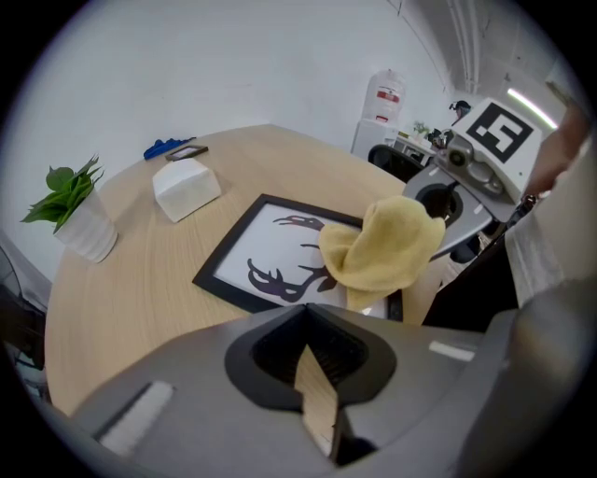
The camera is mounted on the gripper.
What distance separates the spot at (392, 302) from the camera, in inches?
about 4.6 in
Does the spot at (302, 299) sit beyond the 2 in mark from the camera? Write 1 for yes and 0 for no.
1
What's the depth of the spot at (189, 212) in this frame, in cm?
about 18.3 cm
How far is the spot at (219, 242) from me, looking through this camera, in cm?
about 15.8 cm
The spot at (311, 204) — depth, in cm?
about 21.5 cm
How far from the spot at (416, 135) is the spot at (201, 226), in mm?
about 2688 mm
